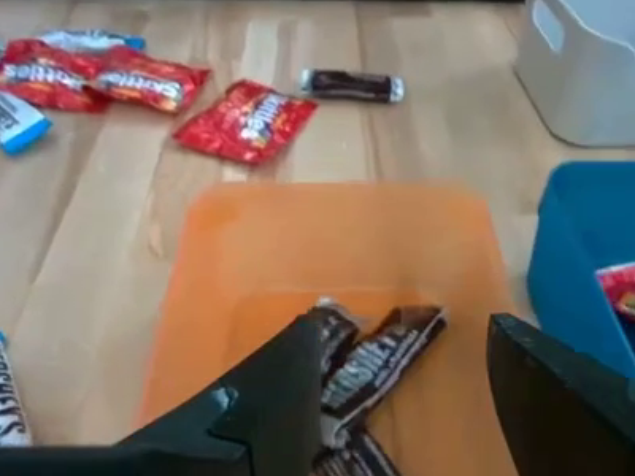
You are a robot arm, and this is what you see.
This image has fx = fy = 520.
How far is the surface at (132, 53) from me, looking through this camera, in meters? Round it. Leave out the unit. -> 0.41
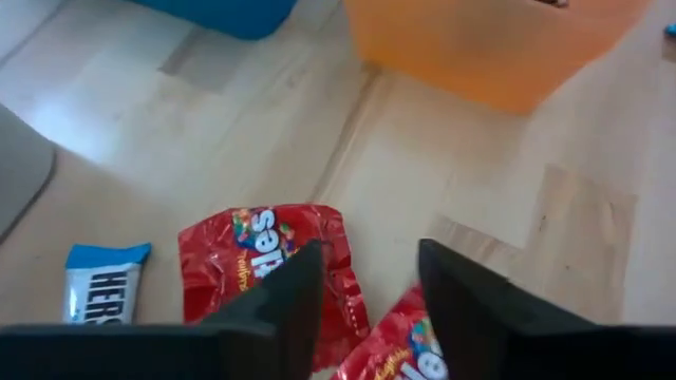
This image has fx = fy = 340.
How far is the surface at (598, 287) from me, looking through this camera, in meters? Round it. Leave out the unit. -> 0.15
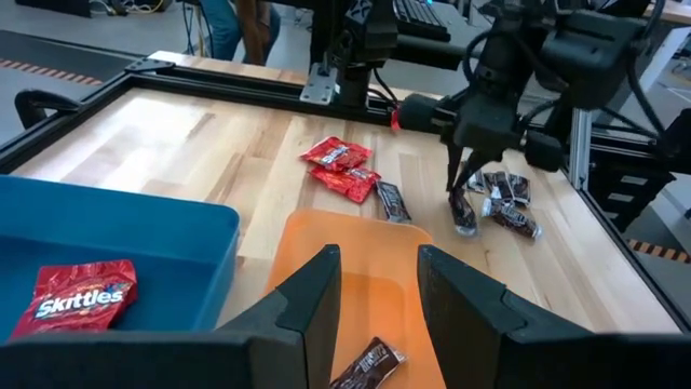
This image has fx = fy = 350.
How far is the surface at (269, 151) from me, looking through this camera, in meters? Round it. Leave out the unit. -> 0.49
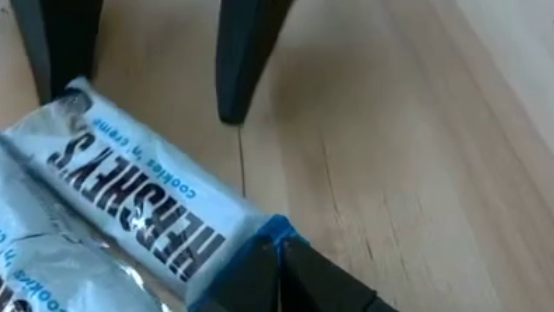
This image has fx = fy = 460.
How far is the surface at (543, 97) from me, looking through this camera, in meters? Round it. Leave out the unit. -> 0.13
